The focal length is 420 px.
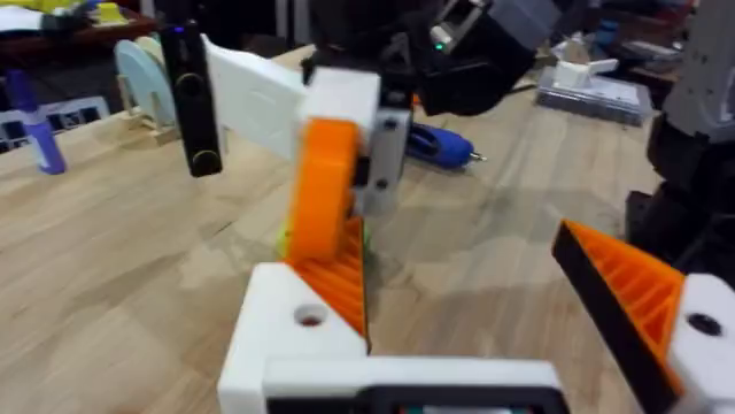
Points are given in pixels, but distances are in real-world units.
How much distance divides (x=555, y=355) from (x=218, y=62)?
342 millimetres

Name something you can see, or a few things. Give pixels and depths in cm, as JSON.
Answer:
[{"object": "blue screwdriver", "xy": [442, 145], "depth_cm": 54.9}, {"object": "white holder", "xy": [147, 119], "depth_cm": 59.5}]

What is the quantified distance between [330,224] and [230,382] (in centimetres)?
6.7

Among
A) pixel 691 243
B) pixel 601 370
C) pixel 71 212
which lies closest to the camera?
pixel 601 370

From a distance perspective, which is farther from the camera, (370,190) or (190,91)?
(190,91)

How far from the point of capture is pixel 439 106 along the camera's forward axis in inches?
13.27

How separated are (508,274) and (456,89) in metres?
0.194

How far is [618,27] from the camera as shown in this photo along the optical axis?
1.380 m

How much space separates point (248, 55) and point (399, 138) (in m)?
0.130

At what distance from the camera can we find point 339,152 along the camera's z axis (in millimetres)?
172

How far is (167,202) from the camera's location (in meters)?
0.465

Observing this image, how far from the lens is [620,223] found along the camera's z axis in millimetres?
501

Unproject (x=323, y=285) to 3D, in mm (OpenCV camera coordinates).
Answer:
(-17, 30, 169)

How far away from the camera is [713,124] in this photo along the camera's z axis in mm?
325

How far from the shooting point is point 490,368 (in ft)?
0.347

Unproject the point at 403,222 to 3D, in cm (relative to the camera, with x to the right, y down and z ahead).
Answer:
(4.4, 1.3, 46.9)

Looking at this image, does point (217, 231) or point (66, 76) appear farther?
point (66, 76)

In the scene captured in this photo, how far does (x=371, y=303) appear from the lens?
14.63 inches
